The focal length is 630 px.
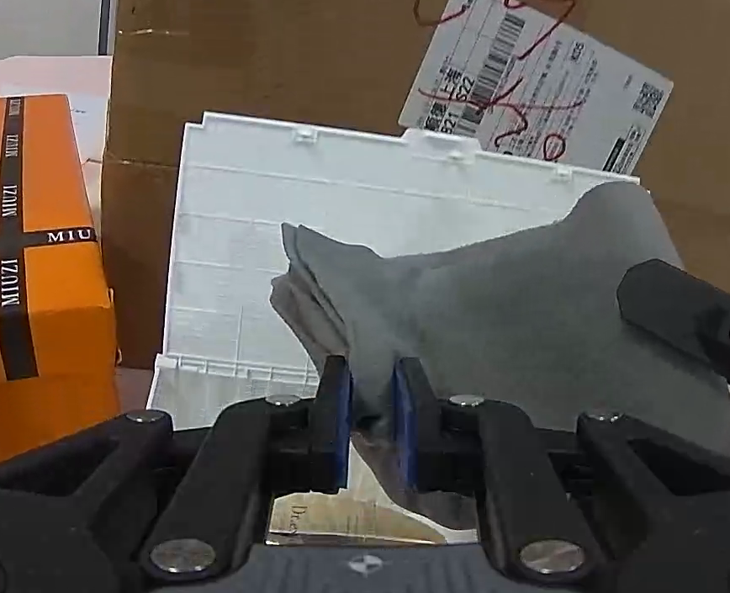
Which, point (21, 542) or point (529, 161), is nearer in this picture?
point (21, 542)

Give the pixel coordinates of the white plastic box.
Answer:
(272, 229)

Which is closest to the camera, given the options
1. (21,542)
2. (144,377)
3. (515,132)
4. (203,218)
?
(21,542)

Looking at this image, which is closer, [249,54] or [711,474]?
[711,474]

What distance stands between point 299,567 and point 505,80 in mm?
264

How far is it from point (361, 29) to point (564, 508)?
0.240 m

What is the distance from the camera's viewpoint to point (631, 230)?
170 mm

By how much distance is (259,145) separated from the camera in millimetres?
240

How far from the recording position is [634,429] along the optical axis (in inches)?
3.66

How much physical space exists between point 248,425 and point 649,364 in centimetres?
11.1

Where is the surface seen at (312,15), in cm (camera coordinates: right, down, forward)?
(-2.3, -12.3, 25.7)

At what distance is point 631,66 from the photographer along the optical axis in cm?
28.0

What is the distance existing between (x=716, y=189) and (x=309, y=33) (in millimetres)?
246

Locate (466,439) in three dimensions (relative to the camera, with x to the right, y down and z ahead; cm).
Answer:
(1.7, 2.4, 10.3)

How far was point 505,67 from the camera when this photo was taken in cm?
27.7

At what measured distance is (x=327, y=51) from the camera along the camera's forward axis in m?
0.266

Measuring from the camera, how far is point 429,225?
0.259m

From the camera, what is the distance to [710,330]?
134 mm
